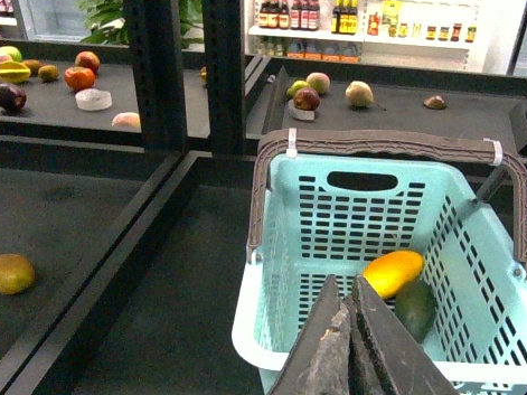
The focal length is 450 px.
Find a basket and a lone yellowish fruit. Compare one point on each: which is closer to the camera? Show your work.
Basket: at (396, 245), depth ≈ 71.4 cm
Lone yellowish fruit: at (8, 274), depth ≈ 64.1 cm
Comparison: 64.1 < 71.4
Answer: lone yellowish fruit
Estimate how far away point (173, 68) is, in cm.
89.3
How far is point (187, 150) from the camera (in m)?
1.016
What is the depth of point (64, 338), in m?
0.521
